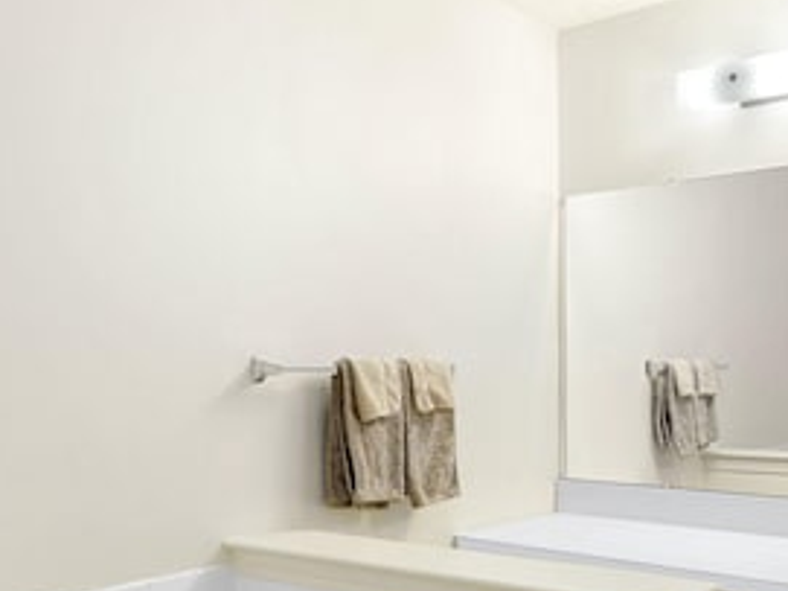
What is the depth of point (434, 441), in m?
2.51
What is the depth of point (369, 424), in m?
2.31
